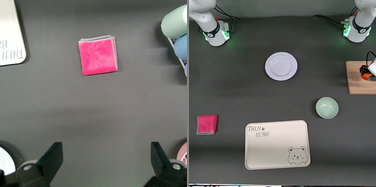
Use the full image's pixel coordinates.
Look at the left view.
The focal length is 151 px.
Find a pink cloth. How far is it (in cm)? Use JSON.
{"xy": [99, 56], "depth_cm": 51.2}
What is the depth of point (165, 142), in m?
0.585
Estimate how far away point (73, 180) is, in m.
0.620
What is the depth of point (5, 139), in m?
0.591
